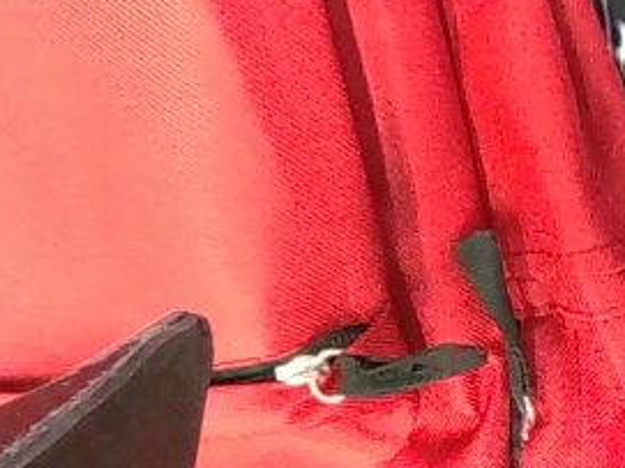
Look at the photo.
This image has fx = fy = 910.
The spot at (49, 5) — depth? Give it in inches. 9.1
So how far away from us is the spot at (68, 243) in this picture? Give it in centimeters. 23.9
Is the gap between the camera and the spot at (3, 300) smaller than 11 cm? nope
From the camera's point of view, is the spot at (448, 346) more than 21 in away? nope
